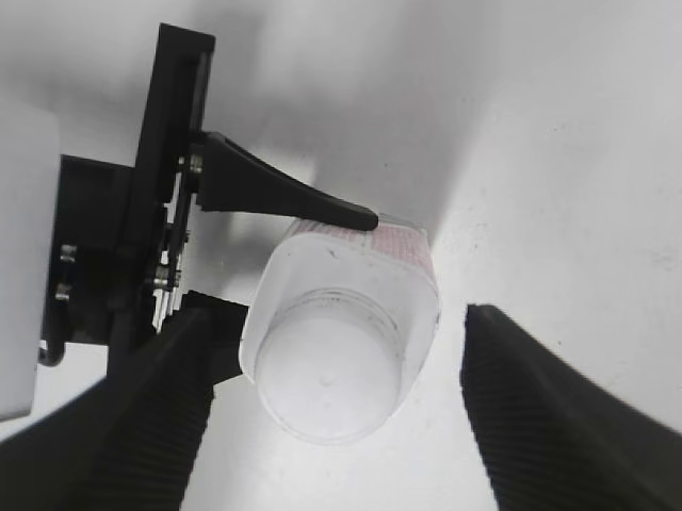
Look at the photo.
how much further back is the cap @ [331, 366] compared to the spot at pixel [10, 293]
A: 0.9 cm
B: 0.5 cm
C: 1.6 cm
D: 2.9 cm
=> D
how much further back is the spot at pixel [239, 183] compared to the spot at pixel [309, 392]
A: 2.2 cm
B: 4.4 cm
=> B
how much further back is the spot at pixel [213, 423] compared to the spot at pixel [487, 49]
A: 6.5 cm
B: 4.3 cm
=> A
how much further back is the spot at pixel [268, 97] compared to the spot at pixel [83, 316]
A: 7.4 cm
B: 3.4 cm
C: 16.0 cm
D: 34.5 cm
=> A
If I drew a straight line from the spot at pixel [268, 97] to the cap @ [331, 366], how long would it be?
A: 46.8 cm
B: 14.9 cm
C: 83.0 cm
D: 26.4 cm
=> B
